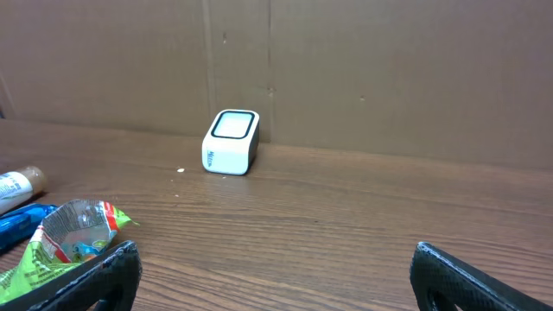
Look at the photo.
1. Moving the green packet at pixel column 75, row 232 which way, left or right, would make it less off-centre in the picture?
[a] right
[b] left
[a] right
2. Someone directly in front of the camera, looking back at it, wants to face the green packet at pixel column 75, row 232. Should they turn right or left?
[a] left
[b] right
[b] right
